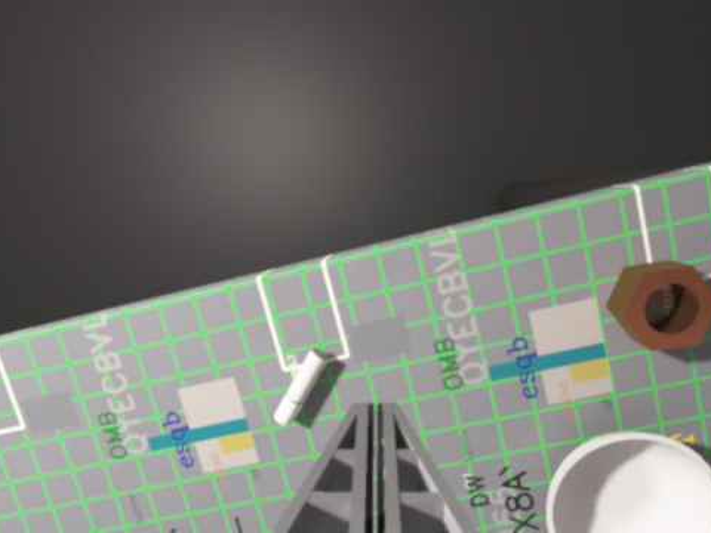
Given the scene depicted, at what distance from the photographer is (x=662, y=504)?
0.24 meters

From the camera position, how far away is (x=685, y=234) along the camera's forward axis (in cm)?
23.0

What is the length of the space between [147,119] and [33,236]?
1.486 ft

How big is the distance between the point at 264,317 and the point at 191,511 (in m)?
0.13

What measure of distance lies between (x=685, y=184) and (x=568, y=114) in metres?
0.99

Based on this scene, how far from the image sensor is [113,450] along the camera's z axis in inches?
11.12

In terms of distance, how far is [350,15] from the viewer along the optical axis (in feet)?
3.68

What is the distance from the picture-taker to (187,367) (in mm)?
269

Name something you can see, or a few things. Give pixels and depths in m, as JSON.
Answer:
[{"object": "battery", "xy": [301, 387], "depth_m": 0.252}, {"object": "bowl", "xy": [634, 487], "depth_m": 0.248}, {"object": "nut", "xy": [683, 311], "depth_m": 0.226}]

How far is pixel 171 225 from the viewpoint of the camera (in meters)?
1.25

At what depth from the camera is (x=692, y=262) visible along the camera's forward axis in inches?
9.10

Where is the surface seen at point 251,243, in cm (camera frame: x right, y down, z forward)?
(-27.1, -5.9, 123.3)

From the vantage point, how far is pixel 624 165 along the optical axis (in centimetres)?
110.4

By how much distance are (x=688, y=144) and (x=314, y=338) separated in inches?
47.20

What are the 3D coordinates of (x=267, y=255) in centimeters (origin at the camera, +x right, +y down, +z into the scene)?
(-22.9, -2.8, 123.3)
